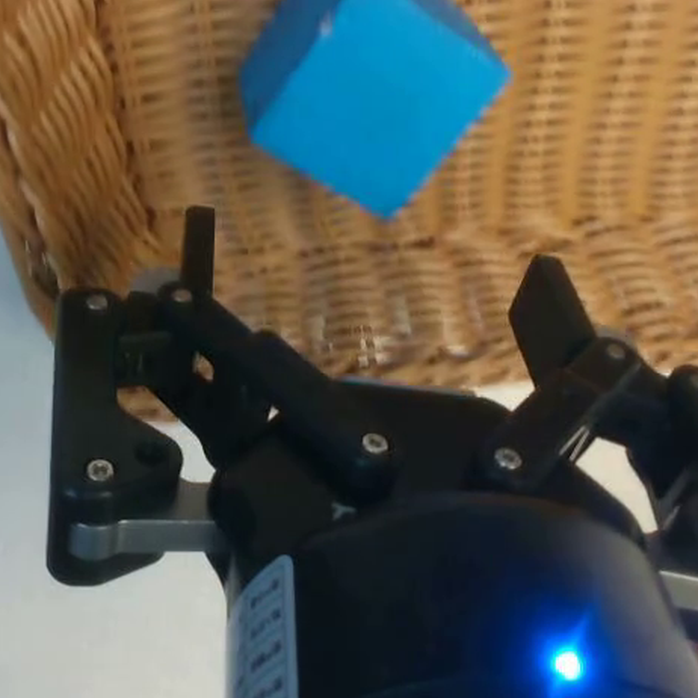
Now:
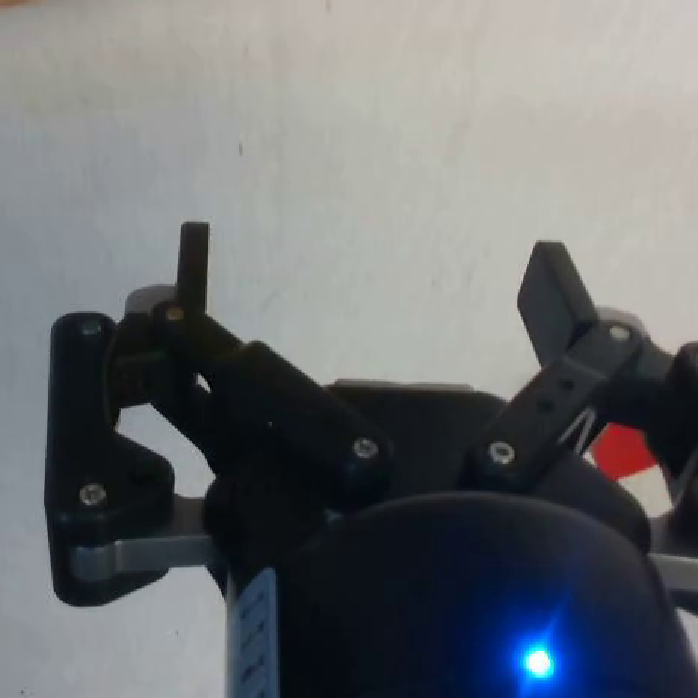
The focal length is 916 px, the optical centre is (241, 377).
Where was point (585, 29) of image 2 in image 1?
out of view
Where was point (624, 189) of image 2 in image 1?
out of view
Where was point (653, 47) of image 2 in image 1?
out of view
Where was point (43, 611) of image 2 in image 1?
out of view
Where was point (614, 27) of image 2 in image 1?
out of view
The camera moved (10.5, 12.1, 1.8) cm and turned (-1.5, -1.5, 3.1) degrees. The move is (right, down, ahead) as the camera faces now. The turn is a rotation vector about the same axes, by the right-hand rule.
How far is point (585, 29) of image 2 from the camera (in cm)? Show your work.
Match in image 1: out of view, so can't triangulate
Depth by eye ~ 37.6 cm
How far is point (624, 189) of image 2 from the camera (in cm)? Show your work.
Match in image 1: out of view, so can't triangulate
Depth by eye ~ 42.7 cm
